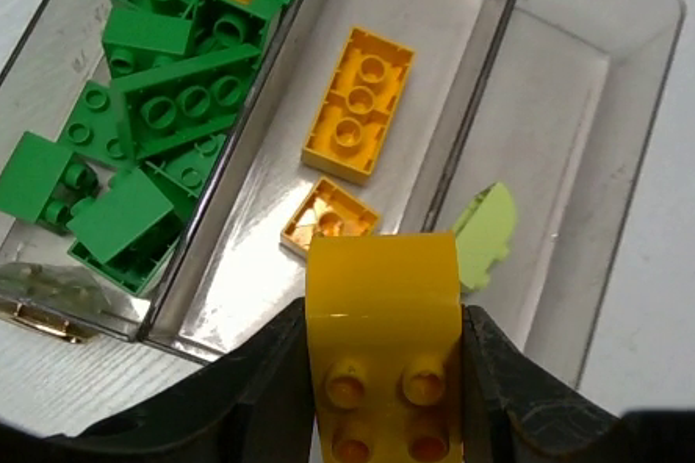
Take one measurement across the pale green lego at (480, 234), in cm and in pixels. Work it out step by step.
True size ~ 2.7 cm
Edges: (457, 219), (508, 253)
Size in pixels = sqrt((508 - 457)**2 + (253 - 219)**2) = 61 px
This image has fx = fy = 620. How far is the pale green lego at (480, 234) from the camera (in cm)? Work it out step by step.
Distance = focal length * true size / size in pixels = 620 * 2.7 / 61 = 27.4 cm
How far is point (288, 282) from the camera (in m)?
0.279
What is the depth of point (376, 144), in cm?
27.6
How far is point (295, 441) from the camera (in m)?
0.113
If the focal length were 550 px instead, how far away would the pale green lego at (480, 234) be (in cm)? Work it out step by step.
Distance = focal length * true size / size in pixels = 550 * 2.7 / 61 = 24.3 cm
